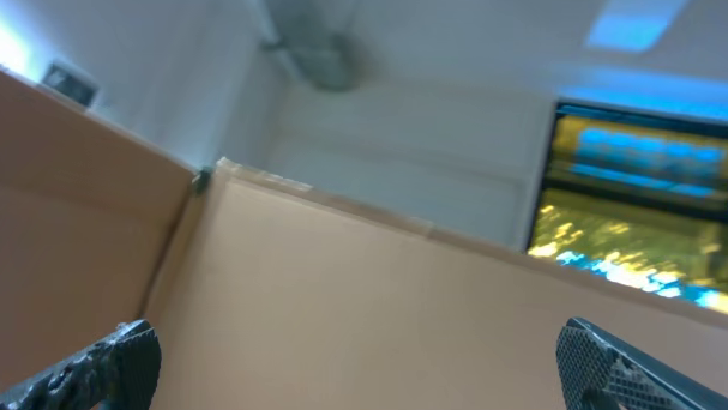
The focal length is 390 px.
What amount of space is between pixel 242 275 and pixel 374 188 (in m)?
1.69

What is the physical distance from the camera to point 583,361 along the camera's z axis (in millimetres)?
84

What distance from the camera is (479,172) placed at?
2347mm

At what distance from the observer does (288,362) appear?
808 millimetres

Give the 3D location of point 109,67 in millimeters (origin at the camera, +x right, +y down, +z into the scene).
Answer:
(-1350, -729, 2029)

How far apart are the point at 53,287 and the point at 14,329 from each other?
70mm

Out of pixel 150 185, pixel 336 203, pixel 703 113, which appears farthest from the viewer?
pixel 703 113

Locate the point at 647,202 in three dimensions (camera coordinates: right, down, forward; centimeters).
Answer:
(156.2, -1.7, 214.3)

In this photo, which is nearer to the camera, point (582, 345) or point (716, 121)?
point (582, 345)

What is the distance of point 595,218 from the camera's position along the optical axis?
222.9 cm

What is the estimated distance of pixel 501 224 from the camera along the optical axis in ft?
7.47

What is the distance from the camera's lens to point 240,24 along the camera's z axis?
2.38 meters

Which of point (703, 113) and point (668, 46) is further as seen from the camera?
point (703, 113)

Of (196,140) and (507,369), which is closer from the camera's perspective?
(507,369)

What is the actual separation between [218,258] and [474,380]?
594 millimetres

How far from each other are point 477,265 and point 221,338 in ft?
1.86

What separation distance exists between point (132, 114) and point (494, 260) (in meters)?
2.23

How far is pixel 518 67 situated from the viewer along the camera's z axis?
219.1 cm

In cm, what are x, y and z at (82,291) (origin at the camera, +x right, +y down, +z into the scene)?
(-47.6, 14.7, 64.7)

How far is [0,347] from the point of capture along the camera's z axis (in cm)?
54.5

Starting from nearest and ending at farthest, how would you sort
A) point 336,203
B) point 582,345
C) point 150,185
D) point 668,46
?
point 582,345, point 150,185, point 336,203, point 668,46

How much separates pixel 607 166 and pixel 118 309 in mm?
2427

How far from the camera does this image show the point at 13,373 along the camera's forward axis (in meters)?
0.57
